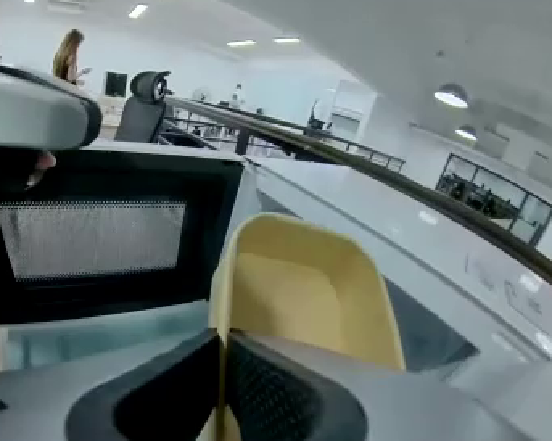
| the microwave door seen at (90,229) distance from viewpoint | 0.22 meters. |
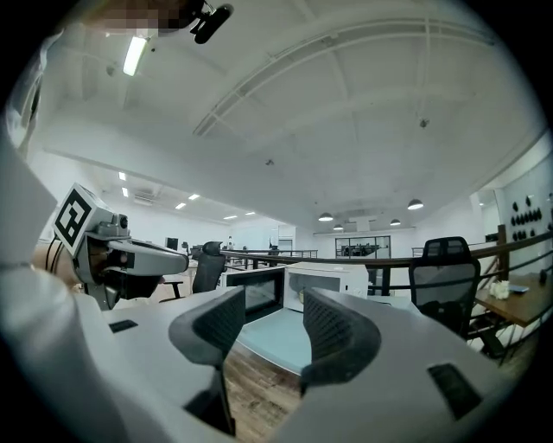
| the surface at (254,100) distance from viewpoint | 1.83 meters. |
